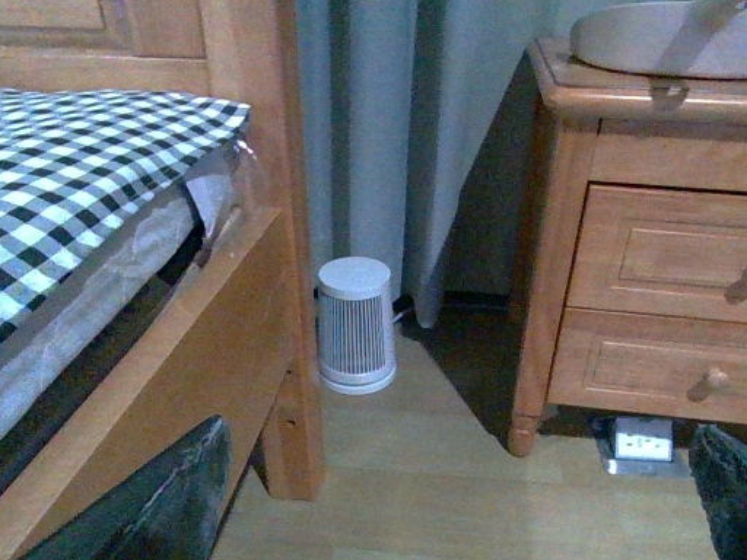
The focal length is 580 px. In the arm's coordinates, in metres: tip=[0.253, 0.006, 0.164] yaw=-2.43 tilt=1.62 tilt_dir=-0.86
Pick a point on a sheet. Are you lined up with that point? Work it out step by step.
Sheet: at (44, 166)
Where the gripper would land if lowered straight down: below the picture
Gap right in the picture ≈ -0.201 m
Gap up in the picture ≈ 0.231 m
Picture right, in the arm's axes = (cos(yaw), sin(yaw)) = (cos(-2.43), sin(-2.43)) = (-0.757, -0.653)
Picture up, in the arm's axes = (-sin(yaw), cos(yaw)) = (0.653, -0.757)
Move = gap right · picture right + gap up · picture up = -0.201 · (-0.757, -0.653) + 0.231 · (0.653, -0.757) = (0.303, -0.044) m
Goal = tip + move = (0.253, 0.006) + (0.303, -0.044) = (0.556, -0.038) m
Distance to move = √(0.303² + (-0.044)²) = 0.306 m
Lined up (within 0.02 m)? 0.306 ≥ 0.02, so no
